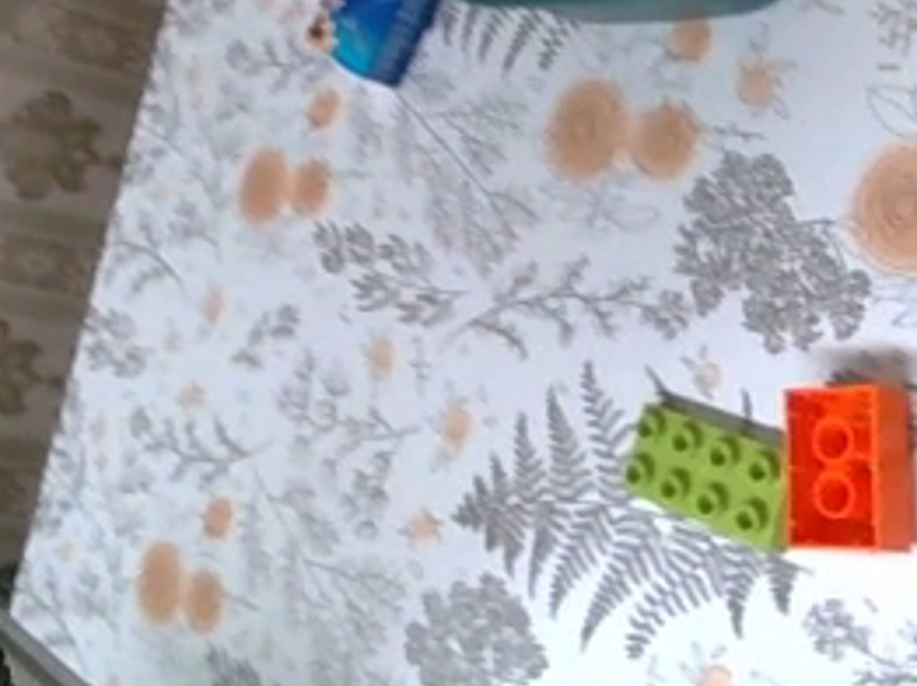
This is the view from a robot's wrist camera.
How wide does the hand have to open to take the light green lego at x=701, y=467 in centimetres? Approx. 3 centimetres.
Would a 2 centimetres slot accommodate the orange lego at x=848, y=432 widthwise? No.
